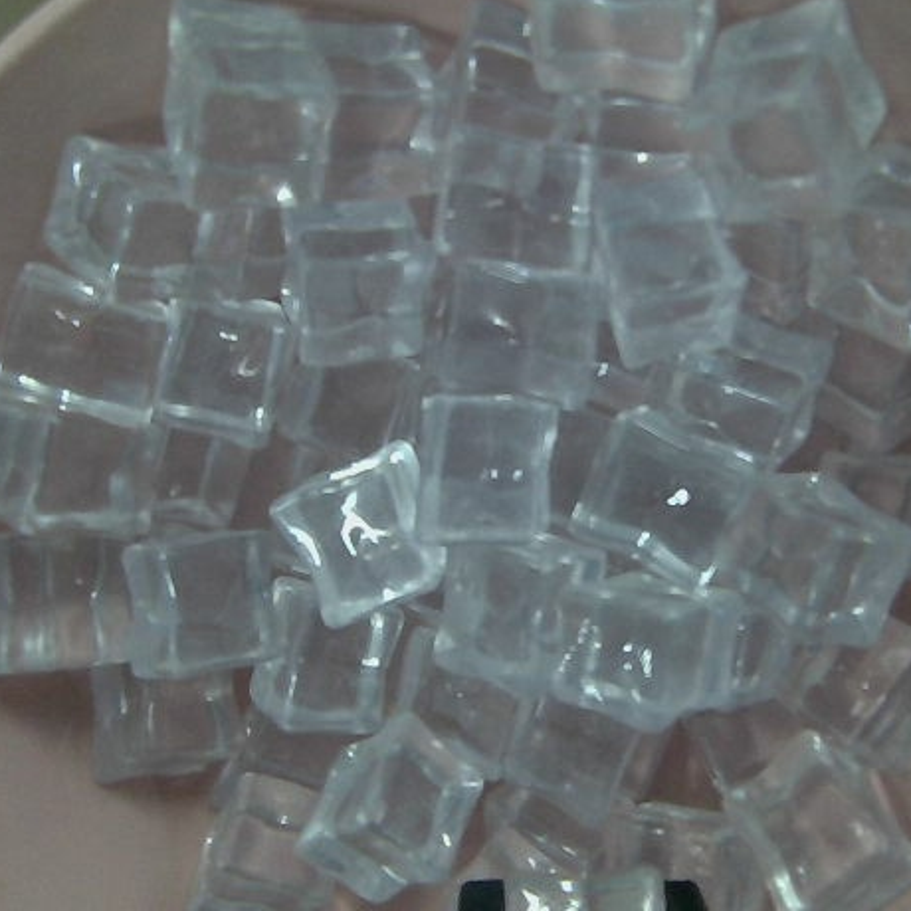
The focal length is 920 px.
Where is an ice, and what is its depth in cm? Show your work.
Pixel: (618, 24)
Edges: (531, 30), (713, 30)
Apparent size = 713 − 531 = 182 px
Actual size ≈ 2.9 cm
Depth = focal length × actual size ÷ apparent size = 920 × 2.9 ÷ 182 = 14.7 cm
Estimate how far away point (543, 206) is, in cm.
15.7
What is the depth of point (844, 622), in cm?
15.7
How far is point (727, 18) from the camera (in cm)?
14.4
